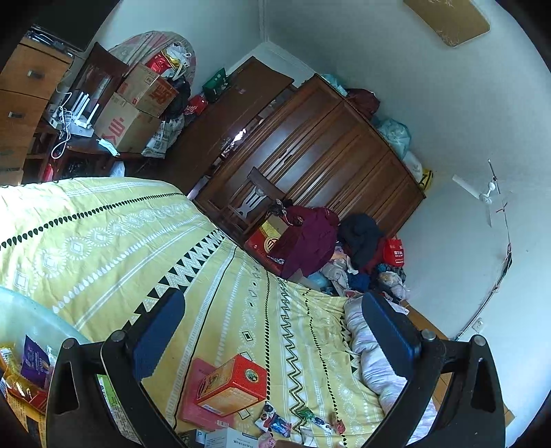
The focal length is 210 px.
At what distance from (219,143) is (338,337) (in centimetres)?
213.4

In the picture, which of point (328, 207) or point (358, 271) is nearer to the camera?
point (358, 271)

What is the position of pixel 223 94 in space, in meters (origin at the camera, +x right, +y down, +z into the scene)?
(-0.626, -1.655, 2.166)

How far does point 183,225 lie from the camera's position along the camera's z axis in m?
0.897

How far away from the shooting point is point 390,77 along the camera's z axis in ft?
4.385

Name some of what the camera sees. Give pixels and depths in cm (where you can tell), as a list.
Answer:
- pale rumpled quilt (379, 365): 79.8 cm
- clear plastic bowl (31, 321)
- flat pink packet (196, 396): 30.3 cm
- purple packet (34, 362)
- white box (227, 439)
- yellow patterned bedspread (114, 241): 46.0 cm

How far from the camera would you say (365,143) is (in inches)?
76.28

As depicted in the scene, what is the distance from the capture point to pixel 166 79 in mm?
1147

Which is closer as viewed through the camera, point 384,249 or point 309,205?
point 384,249

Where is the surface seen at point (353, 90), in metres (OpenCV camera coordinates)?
(0.862, -1.505, 1.829)

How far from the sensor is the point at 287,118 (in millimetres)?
1879

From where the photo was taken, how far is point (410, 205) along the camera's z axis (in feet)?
6.856

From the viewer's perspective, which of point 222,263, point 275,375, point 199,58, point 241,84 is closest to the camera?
point 275,375

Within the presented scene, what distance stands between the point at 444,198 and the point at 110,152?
307.1 cm

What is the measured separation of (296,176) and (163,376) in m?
1.937

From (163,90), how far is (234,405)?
1703 millimetres

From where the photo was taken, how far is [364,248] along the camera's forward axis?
1.724m

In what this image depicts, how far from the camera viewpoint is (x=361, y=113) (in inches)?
72.62
